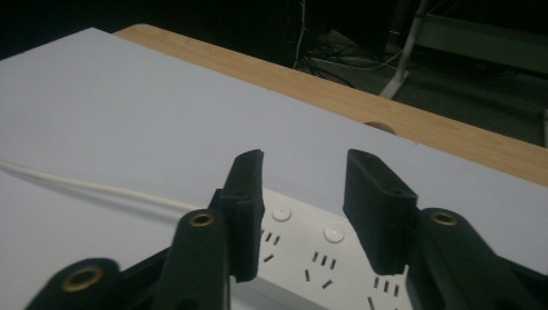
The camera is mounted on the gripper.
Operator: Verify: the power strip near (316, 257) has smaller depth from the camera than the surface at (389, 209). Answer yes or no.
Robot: no
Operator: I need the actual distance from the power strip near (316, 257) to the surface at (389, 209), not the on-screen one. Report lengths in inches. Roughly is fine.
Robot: 5 in
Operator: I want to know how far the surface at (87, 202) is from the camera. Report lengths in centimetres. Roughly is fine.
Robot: 25 cm
